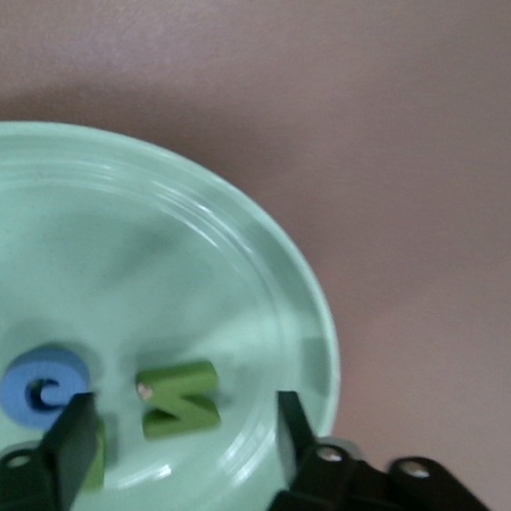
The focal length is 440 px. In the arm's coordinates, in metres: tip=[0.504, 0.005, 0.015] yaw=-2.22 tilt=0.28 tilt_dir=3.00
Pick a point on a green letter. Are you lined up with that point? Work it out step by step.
Green letter: at (178, 398)
Going straight down, the gripper lands at: (183, 396)
Gap right in the picture ≈ -0.002 m
Gap up in the picture ≈ 0.000 m
Picture right, in the arm's axes = (cos(yaw), sin(yaw)) = (cos(-2.22), sin(-2.22)) = (-0.605, -0.797)
Picture up, in the arm's axes = (-sin(yaw), cos(yaw)) = (0.797, -0.605)
Move = gap right × picture right + gap up × picture up = -0.002 × (-0.605, -0.797) + 0.000 × (0.797, -0.605) = (0.001, 0.002) m
Goal = tip + move = (0.504, 0.005) + (0.001, 0.002) = (0.505, 0.007) m
Distance to move = √(0.001² + 0.002²) = 0.002 m
Lined up (within 0.02 m)? 0.002 < 0.02, so yes
